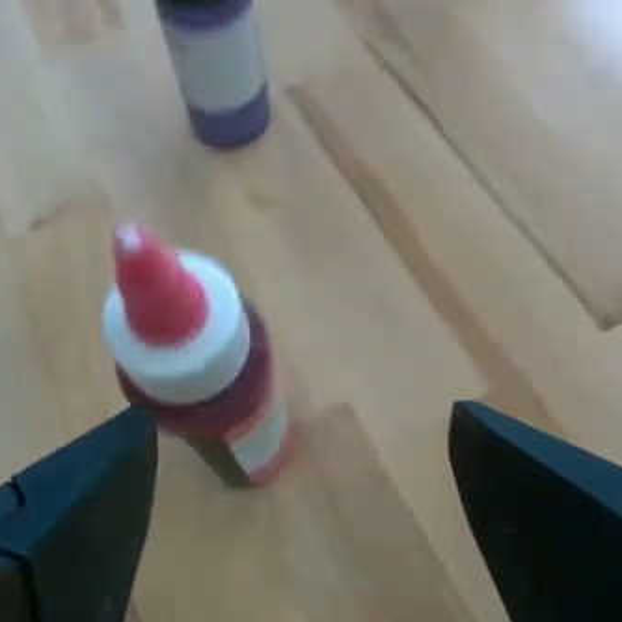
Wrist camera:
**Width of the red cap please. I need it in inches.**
0.5 in

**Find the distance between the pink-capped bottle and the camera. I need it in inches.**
4.3 in

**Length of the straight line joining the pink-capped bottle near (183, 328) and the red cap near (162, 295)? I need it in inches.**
0.4 in

